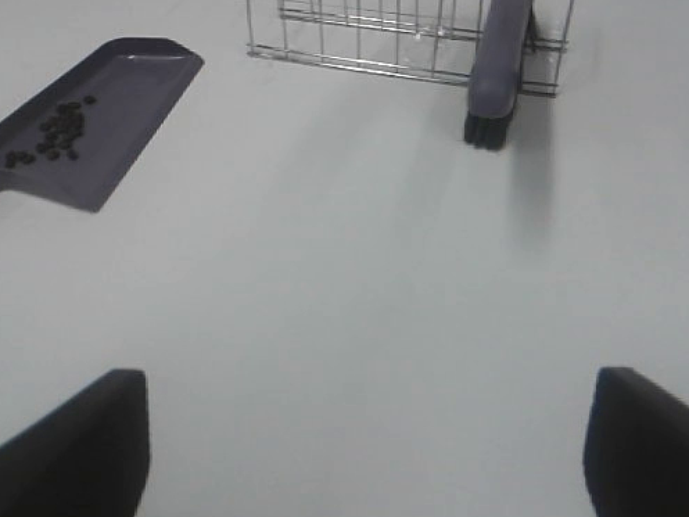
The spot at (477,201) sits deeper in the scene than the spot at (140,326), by three inches.
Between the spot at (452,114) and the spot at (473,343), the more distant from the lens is the spot at (452,114).
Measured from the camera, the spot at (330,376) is seventeen inches away.
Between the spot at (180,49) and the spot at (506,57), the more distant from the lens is the spot at (180,49).
